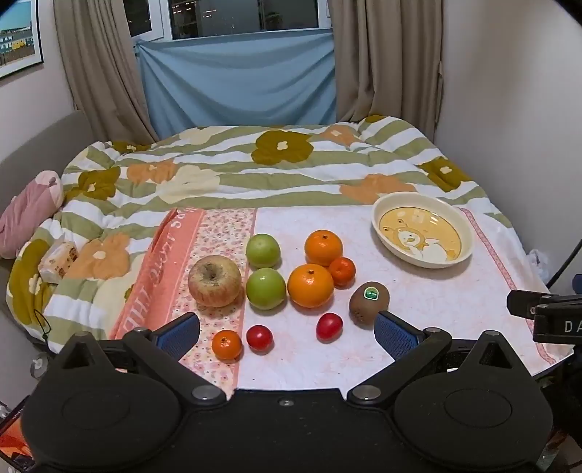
Moving from the yellowish apple at <215, 281> to the green sticker at <371, 293>, does the horizontal pixel coordinate increase? yes
If this photo were mirrored left-to-right, would the green sticker at <371, 293> appear on the left or right of the yellowish apple at <215, 281>? left
Which side of the tiny orange at <226, 344>, right or left in the camera view, faces away from the tissue pack at <58, 261>? right
If you tore the picture into two strips with a vertical tear separating the tiny orange at <226, 344> from the small tangerine at <341, 271>, which strip would the small tangerine at <341, 271> be on, the left or right strip? right
Would the tissue pack at <58, 261> take up less of the picture if it were relocated to the small tangerine at <341, 271>'s position? no
If a flash went off at the camera, which object would its light reach last, the tissue pack at <58, 261> or the tiny orange at <226, 344>? the tissue pack
